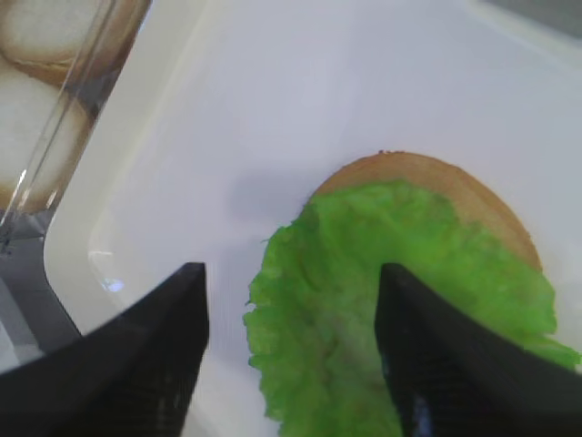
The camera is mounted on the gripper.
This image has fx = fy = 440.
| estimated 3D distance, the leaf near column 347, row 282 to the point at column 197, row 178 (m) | 0.115 |
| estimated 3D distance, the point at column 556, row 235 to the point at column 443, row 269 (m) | 0.041 |
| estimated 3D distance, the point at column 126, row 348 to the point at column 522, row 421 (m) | 0.058 |
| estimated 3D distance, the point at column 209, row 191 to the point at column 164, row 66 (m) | 0.081 |
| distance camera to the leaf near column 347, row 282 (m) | 0.171 |
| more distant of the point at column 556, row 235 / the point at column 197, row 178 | point at column 197, row 178 |
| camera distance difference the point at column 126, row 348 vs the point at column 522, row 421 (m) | 0.023 |
